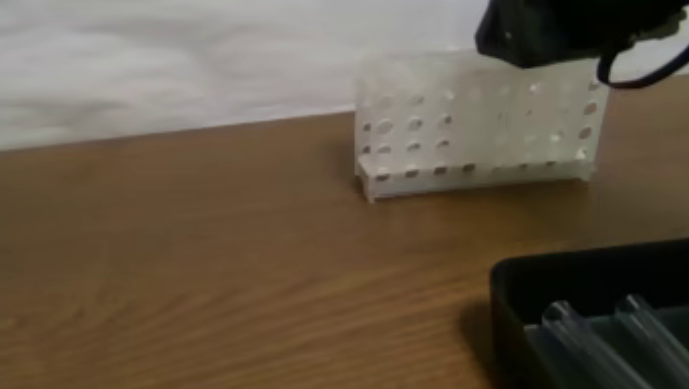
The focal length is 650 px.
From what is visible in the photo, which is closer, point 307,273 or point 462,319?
point 462,319

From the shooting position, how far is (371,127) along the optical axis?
1.574 feet

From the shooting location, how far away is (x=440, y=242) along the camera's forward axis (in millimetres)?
457

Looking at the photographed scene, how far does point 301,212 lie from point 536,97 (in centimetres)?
19.0

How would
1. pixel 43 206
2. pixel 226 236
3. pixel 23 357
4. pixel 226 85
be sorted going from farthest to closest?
pixel 226 85
pixel 43 206
pixel 226 236
pixel 23 357

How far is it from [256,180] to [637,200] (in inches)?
11.27

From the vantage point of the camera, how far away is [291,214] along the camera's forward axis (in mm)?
486

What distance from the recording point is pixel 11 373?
0.334 m

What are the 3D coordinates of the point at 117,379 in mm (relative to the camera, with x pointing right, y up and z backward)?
(-121, -99, -334)

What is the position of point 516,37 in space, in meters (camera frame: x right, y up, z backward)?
(0.096, 0.089, -0.388)

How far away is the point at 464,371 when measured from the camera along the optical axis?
1.147 feet

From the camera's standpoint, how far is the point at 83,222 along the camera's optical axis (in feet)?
1.539

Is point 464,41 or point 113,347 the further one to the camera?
point 464,41

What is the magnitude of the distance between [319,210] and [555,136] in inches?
7.31

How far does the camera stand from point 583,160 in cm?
53.1

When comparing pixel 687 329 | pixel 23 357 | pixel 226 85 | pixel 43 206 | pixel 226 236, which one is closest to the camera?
pixel 23 357

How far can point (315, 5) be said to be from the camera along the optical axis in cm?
60.0

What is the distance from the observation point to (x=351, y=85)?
0.648 metres

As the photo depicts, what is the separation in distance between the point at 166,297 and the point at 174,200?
123 mm

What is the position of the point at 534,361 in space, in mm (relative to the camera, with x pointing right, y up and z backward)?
(85, -76, -307)

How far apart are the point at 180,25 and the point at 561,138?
0.334m

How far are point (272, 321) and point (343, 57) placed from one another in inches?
12.87

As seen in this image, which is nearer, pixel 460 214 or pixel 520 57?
pixel 520 57
